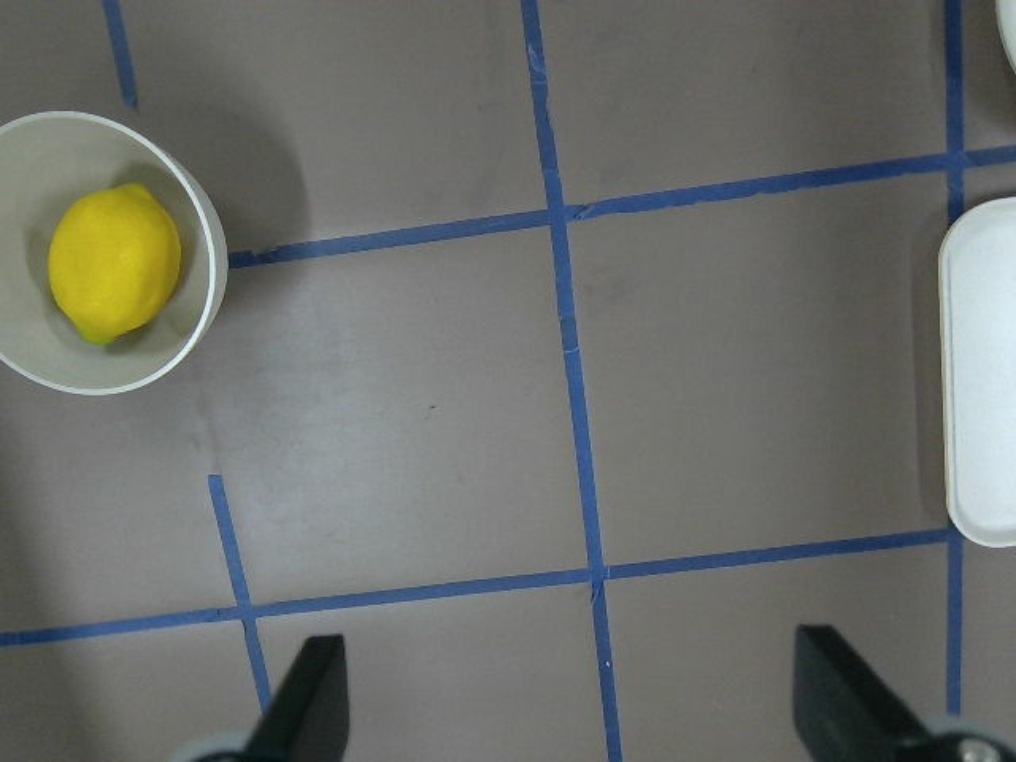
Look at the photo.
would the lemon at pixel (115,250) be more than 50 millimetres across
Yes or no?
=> yes
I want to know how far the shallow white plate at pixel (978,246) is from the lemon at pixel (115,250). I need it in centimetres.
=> about 49.7 centimetres
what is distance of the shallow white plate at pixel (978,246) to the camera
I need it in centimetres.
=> about 44.2 centimetres
